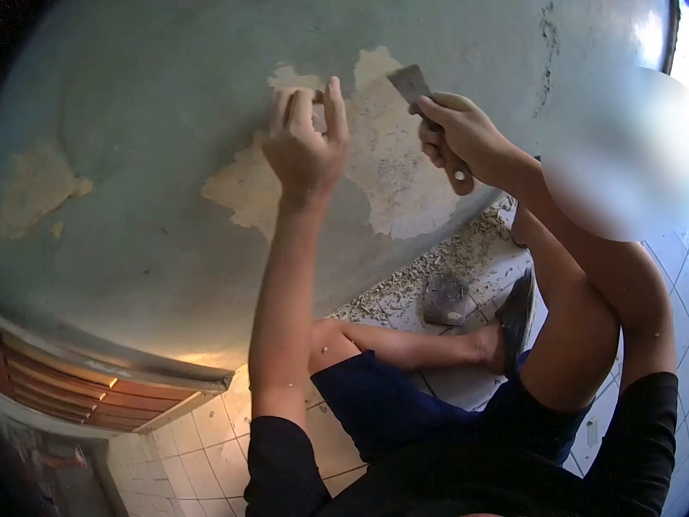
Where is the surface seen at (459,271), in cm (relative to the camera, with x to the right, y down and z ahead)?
(30.6, 3.6, 66.3)

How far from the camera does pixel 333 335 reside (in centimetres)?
57.0

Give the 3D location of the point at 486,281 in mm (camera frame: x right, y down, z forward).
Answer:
(371, 62, 622)

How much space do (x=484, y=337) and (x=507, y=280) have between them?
192 millimetres

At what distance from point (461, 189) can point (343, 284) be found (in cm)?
42.9

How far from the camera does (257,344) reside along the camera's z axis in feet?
0.991

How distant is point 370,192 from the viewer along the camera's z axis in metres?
0.450

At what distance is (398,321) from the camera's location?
26.53 inches

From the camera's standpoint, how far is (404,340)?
1.788 ft

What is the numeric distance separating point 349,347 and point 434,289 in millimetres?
275

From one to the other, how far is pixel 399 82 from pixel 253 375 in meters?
0.409

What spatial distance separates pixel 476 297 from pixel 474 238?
0.177 meters

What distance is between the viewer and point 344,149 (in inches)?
10.37

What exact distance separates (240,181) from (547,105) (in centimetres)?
70.8

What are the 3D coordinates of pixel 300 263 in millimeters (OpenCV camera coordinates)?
(-50, 6, 295)

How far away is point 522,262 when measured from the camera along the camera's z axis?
61.1 centimetres

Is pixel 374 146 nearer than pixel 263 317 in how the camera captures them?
No

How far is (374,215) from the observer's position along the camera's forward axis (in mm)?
502

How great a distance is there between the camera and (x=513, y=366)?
16.90 inches
